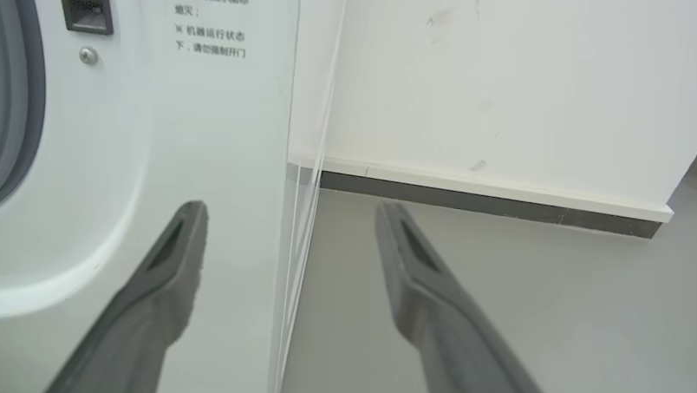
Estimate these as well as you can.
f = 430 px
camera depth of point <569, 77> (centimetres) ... 76
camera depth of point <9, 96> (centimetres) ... 20
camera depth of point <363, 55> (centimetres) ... 77
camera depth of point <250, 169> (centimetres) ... 20
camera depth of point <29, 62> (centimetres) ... 19
